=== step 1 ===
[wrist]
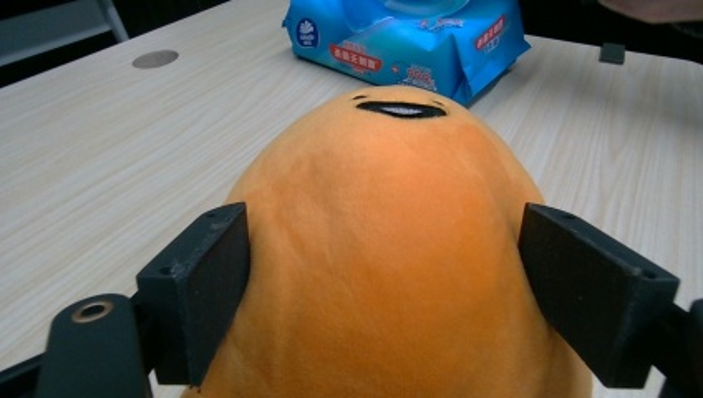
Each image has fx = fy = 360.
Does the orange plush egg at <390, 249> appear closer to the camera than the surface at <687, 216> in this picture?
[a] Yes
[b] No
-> [a] Yes
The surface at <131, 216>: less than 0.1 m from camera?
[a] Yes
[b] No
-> [b] No
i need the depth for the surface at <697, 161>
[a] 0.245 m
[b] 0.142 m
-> [a] 0.245 m
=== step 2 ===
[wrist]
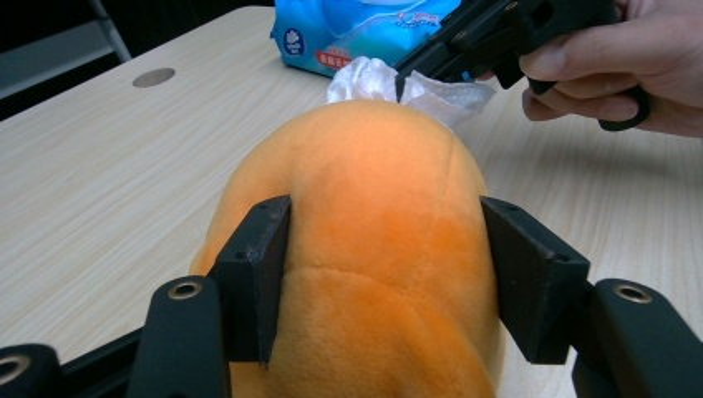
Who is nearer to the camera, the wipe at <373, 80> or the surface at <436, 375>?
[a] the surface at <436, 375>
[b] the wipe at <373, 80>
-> [a] the surface at <436, 375>
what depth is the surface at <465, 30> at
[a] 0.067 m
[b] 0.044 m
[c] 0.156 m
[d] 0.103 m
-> [c] 0.156 m
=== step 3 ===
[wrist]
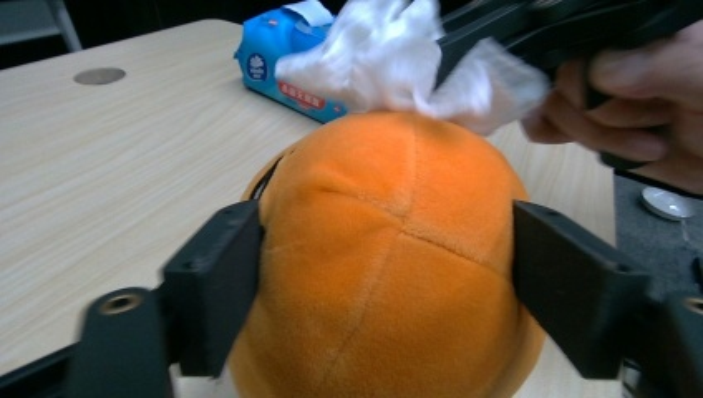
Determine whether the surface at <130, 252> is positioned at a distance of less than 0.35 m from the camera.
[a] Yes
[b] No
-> [a] Yes
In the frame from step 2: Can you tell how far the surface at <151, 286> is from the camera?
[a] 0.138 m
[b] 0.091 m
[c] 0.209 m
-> [c] 0.209 m
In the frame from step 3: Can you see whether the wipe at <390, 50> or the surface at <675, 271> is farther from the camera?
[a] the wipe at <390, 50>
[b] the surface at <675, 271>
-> [b] the surface at <675, 271>
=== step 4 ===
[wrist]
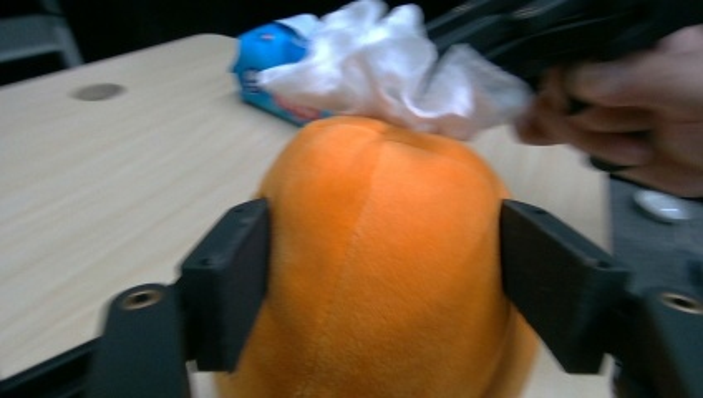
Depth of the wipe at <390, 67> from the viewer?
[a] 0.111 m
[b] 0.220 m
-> [a] 0.111 m
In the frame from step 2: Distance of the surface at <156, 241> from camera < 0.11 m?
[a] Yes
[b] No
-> [b] No
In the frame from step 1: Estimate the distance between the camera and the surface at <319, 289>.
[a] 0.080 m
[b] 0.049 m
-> [a] 0.080 m
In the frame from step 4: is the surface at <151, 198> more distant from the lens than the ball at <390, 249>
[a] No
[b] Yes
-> [b] Yes
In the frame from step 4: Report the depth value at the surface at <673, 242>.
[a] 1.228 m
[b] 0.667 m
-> [a] 1.228 m
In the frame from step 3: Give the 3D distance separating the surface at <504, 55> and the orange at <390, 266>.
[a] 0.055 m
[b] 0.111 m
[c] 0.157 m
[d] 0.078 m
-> [d] 0.078 m
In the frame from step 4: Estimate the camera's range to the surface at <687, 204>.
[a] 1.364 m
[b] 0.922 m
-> [a] 1.364 m
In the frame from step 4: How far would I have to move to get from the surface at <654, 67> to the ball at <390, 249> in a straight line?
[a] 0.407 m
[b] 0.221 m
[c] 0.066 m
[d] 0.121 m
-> [d] 0.121 m
